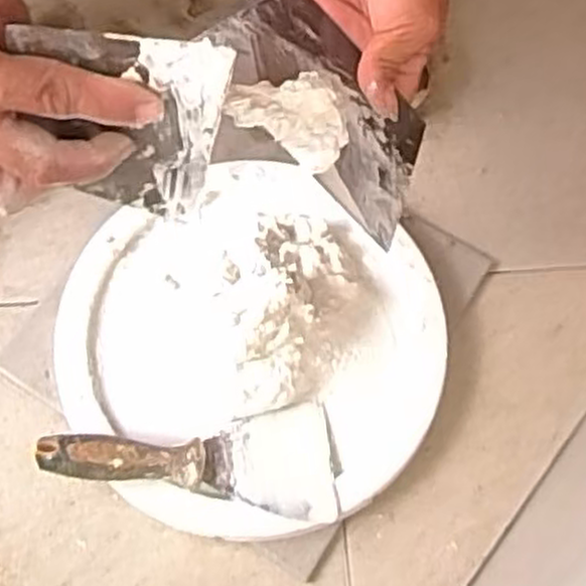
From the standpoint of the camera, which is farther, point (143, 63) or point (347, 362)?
point (347, 362)

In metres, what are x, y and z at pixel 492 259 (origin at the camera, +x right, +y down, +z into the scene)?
(0.171, -0.029, 0.680)

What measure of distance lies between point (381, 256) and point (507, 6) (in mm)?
331

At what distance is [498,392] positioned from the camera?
0.64 meters

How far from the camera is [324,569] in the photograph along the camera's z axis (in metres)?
0.59

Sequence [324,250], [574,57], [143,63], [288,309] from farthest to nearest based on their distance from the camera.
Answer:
[574,57]
[324,250]
[288,309]
[143,63]

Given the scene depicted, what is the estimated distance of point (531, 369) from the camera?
0.65 metres

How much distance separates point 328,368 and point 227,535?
0.14 meters

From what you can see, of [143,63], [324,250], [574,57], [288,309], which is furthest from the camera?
[574,57]

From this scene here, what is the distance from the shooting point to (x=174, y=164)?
0.40m

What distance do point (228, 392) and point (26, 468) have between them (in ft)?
0.55

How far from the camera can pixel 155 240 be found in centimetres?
65.7

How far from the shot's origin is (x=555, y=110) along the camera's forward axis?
733 millimetres

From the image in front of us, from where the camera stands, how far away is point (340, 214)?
26.38 inches

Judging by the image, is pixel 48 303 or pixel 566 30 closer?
pixel 48 303

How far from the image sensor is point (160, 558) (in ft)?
1.94

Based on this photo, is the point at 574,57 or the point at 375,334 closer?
the point at 375,334

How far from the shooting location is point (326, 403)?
614 millimetres

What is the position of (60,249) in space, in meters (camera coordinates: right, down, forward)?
(-0.201, -0.038, 0.679)

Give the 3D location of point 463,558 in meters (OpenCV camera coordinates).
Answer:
(0.126, 0.196, 0.597)

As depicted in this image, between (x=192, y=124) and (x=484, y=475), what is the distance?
15.27 inches

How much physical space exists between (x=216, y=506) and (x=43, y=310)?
0.725 ft

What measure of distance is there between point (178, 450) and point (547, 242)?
36.0 cm
